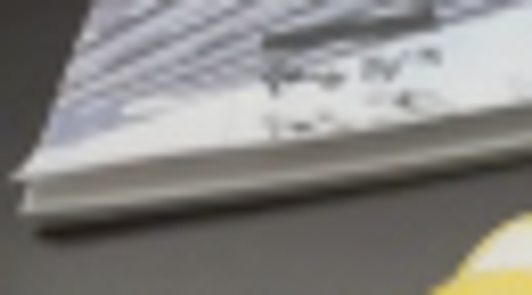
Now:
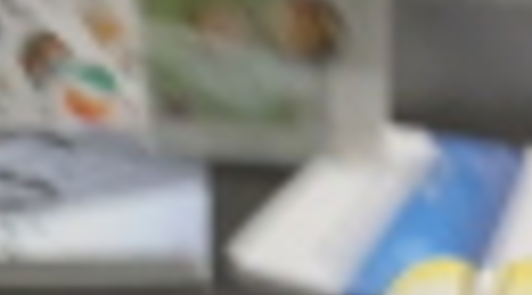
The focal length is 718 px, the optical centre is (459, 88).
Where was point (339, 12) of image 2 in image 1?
out of view
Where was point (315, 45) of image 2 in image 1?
out of view
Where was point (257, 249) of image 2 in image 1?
out of view
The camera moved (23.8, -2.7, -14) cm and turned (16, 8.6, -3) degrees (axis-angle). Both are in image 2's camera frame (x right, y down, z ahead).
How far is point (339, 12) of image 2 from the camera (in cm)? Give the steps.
In image 1: out of view, so can't triangulate
Depth ≈ 53.9 cm
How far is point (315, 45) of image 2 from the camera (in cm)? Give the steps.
In image 1: out of view, so can't triangulate
Depth ≈ 54.9 cm
